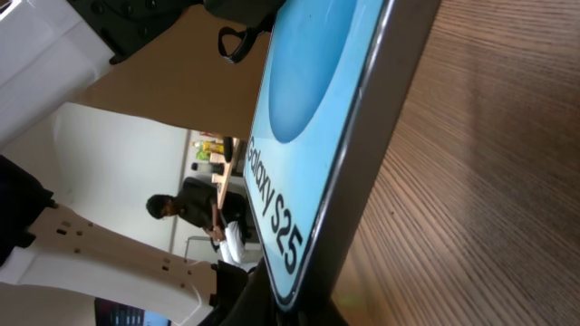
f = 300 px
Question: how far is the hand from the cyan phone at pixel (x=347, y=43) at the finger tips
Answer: 7.2 cm.

